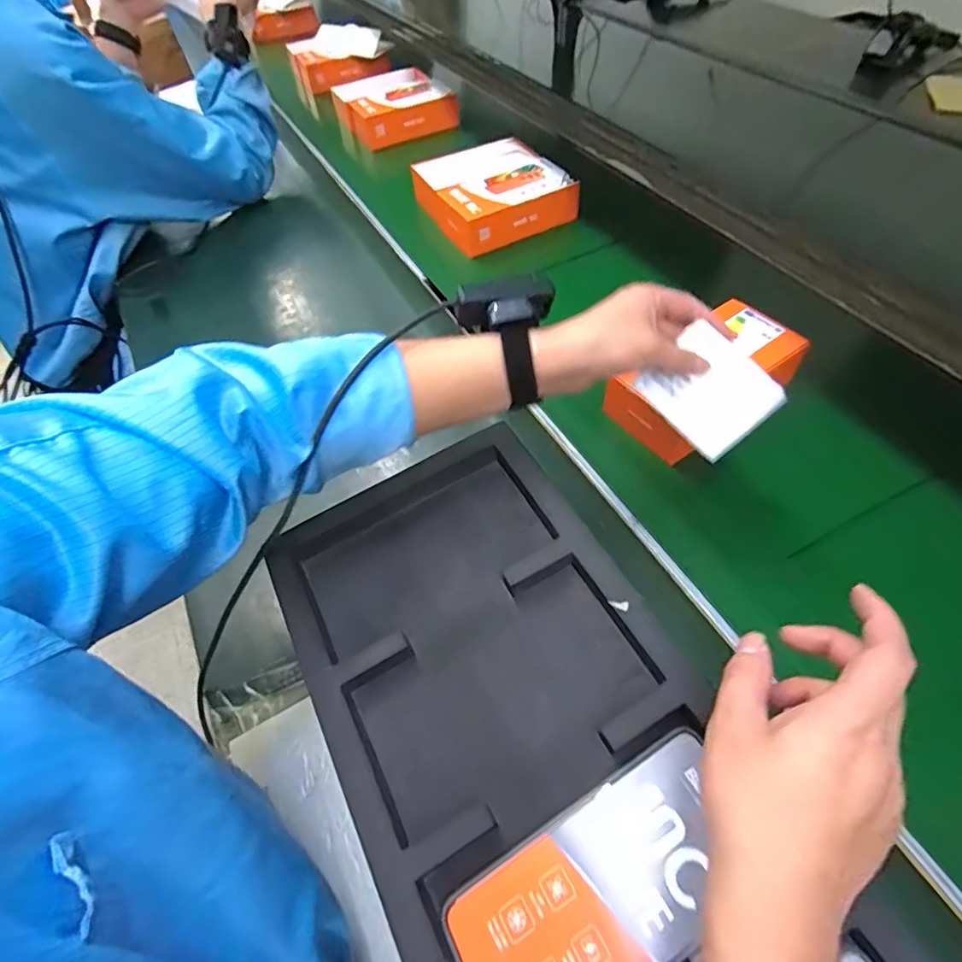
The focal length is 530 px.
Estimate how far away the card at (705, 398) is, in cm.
40.1
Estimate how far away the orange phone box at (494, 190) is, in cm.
82.8
